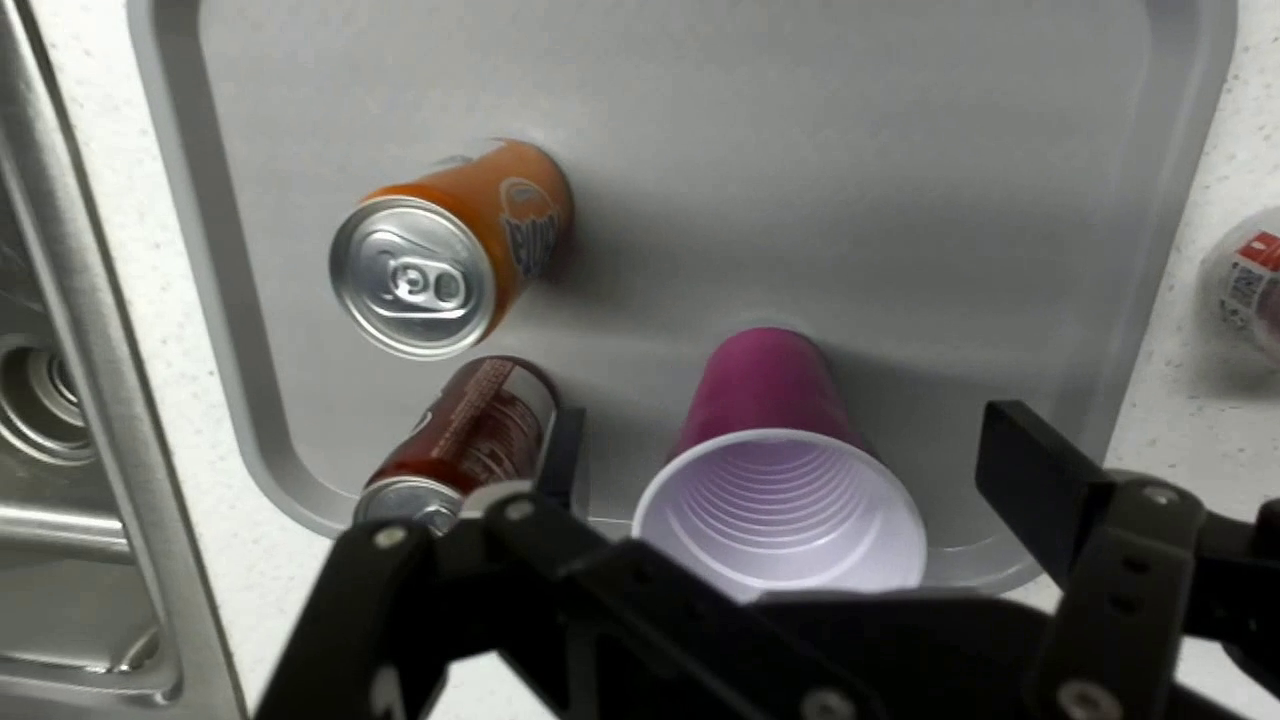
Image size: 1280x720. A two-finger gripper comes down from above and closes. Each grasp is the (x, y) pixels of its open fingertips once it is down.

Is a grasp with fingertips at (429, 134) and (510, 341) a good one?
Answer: Yes

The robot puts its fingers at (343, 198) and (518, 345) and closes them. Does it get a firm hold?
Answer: Yes

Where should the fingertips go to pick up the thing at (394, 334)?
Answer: [[370, 159], [521, 336]]

